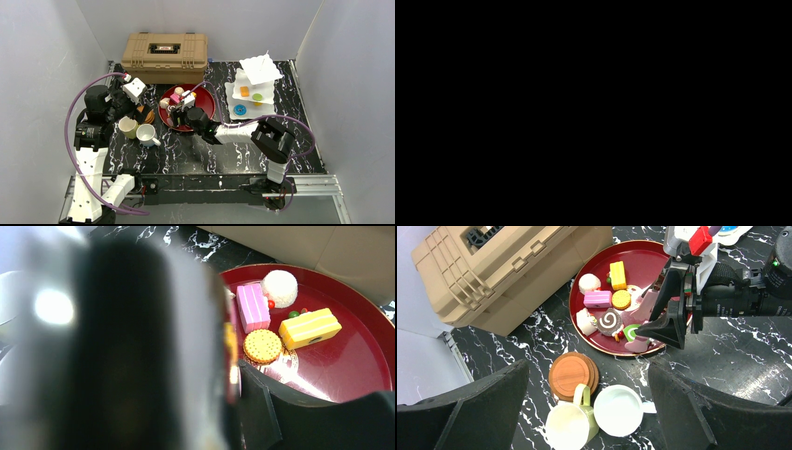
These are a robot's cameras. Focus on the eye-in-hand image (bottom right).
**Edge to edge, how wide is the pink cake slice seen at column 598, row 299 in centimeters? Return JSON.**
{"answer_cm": 4.1}

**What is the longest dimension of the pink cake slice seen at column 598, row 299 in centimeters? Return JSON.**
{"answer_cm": 6.7}

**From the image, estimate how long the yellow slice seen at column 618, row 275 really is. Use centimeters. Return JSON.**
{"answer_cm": 7.0}

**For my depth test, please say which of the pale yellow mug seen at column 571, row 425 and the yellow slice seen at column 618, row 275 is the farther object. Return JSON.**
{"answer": "yellow slice"}

